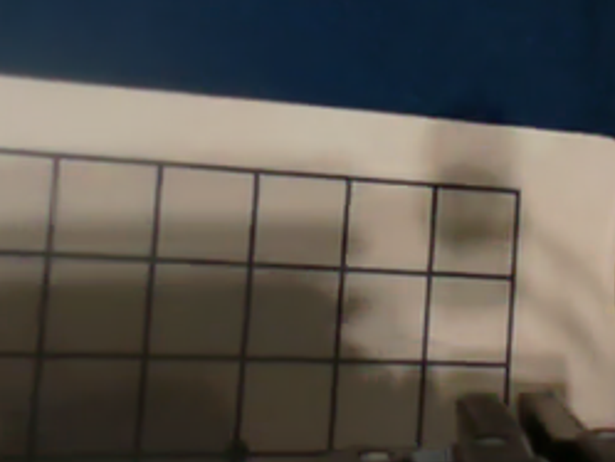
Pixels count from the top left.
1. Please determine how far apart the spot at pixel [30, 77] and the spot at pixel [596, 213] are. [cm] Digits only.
15.0
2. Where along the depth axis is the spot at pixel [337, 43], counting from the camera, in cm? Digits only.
27.5
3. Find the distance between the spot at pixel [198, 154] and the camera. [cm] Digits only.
26.5
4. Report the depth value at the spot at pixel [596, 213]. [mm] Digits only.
298
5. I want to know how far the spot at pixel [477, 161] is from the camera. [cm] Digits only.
28.7
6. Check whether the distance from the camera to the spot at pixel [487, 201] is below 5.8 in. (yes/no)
No
